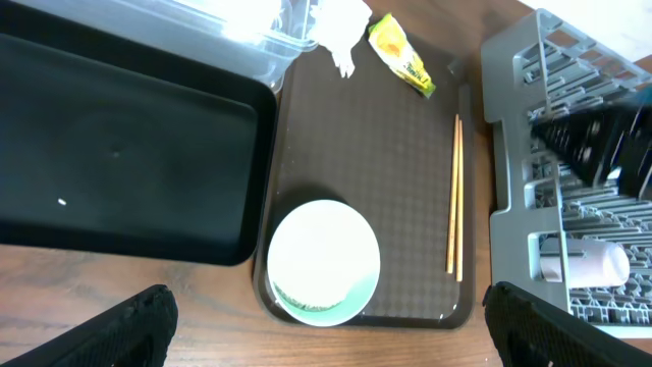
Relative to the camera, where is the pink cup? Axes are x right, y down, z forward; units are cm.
(34.9, 10.6, 43.9)

